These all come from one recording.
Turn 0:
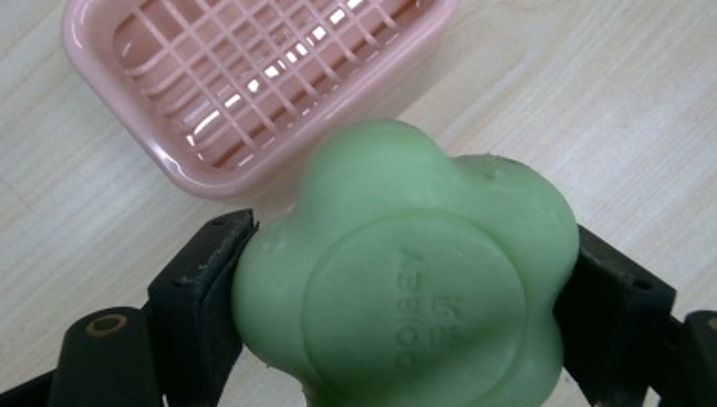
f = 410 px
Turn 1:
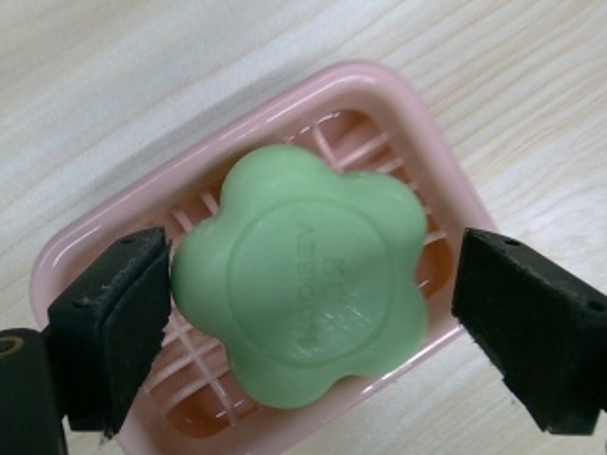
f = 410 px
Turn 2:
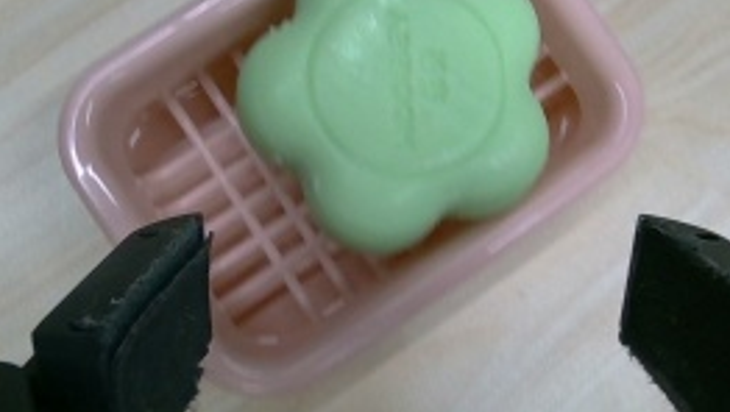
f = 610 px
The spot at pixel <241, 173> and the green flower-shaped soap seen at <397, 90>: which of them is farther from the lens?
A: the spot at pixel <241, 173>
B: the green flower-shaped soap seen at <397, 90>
A: the spot at pixel <241, 173>
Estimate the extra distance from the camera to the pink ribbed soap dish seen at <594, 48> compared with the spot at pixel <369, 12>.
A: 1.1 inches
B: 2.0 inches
A: 1.1 inches
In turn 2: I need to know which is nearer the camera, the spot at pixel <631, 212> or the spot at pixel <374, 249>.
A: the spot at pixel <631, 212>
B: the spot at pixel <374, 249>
B: the spot at pixel <374, 249>
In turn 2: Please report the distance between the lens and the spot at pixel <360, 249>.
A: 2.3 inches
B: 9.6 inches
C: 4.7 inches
C: 4.7 inches
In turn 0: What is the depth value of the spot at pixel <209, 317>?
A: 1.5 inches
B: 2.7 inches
B: 2.7 inches
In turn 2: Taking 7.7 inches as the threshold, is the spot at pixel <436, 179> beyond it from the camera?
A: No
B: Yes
A: No
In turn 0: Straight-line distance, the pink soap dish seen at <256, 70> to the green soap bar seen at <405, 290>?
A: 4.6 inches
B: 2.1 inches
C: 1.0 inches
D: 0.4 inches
A: 4.6 inches
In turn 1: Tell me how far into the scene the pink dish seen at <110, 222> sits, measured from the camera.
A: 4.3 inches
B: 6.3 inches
A: 4.3 inches
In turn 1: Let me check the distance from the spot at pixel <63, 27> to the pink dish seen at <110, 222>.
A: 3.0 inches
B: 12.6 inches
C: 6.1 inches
A: 3.0 inches
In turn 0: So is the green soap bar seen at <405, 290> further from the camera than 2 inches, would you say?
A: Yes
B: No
A: Yes
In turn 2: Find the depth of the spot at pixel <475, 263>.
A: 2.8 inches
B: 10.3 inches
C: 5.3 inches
C: 5.3 inches
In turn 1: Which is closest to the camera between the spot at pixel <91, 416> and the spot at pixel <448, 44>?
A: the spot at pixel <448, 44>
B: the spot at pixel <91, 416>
B: the spot at pixel <91, 416>
